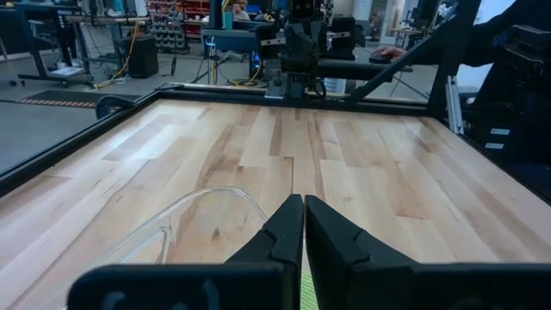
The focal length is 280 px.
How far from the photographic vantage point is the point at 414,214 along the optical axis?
1.054 ft

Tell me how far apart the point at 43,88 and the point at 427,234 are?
3366 mm

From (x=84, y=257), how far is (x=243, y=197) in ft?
0.526

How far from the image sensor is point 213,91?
62.5cm

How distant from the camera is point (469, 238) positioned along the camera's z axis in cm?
29.2

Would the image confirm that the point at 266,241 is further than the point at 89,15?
No

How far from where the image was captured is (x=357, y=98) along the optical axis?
24.57 inches

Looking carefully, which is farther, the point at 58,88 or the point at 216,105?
the point at 58,88

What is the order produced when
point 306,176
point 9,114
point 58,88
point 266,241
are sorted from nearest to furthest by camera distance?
point 266,241, point 306,176, point 9,114, point 58,88

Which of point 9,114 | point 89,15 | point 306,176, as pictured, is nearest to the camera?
point 306,176

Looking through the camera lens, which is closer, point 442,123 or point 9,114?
point 442,123

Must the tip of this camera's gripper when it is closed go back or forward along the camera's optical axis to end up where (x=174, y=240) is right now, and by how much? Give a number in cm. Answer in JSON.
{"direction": "forward", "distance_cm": 15.8}

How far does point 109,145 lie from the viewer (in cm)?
41.1

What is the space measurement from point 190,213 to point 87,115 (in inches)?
93.07

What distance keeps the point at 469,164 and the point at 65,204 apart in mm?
543

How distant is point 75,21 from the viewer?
2984 mm

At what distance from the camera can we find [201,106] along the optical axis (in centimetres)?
56.2

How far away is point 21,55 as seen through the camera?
2992 mm

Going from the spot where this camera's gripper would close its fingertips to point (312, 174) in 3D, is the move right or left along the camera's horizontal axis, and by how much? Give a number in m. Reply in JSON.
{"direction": "right", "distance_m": 0.036}

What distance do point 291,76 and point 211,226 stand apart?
1.412 ft

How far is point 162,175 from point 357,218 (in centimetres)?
24.5

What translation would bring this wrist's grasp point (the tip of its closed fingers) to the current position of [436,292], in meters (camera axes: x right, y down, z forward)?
(0.010, -0.002, -0.074)

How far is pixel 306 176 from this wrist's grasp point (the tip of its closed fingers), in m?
0.265

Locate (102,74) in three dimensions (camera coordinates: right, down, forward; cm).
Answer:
(-188.6, -89.6, 297.7)

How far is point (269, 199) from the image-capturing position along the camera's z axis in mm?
330

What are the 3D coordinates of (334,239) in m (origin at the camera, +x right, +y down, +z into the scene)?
(0.014, 0.020, 0.069)

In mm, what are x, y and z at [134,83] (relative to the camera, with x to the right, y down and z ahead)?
(-1437, -740, 2781)
